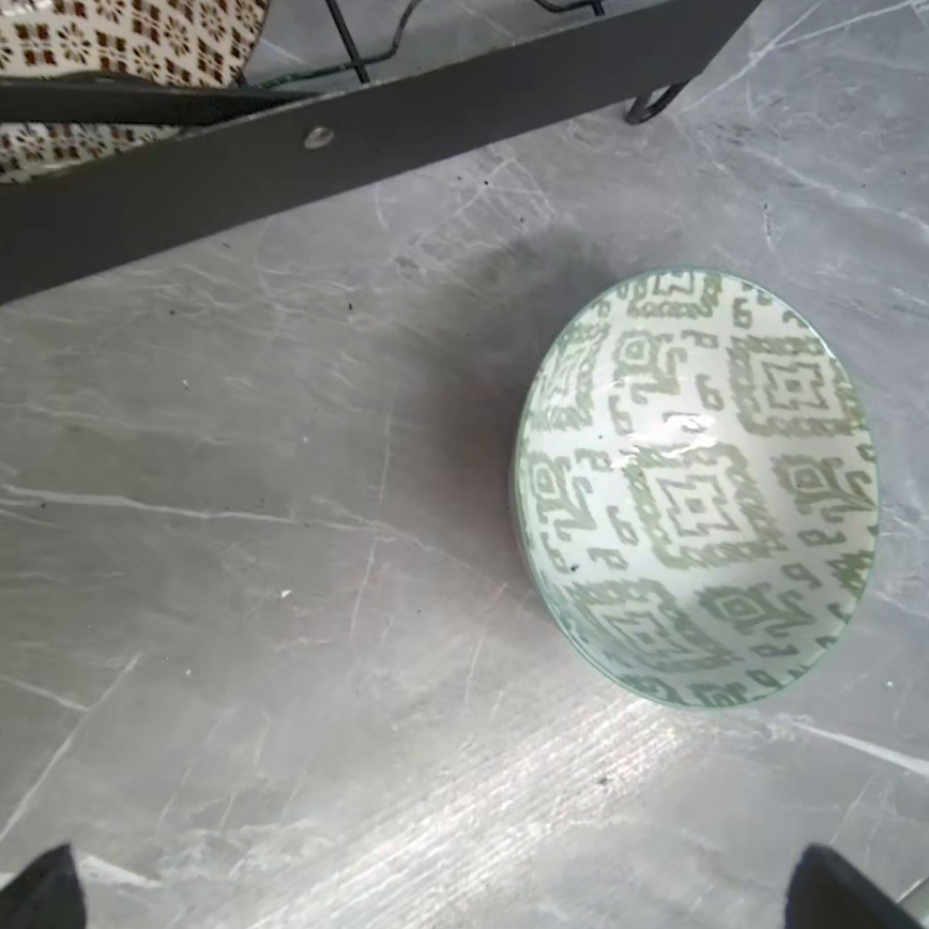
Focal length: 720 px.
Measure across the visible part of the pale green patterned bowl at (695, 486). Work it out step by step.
True size: about 11.9 cm
Edges: (695, 269), (695, 707)
Size in pixels = 707 - 269 = 438 px
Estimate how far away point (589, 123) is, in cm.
27.3
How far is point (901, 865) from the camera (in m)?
0.274
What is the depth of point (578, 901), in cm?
24.4
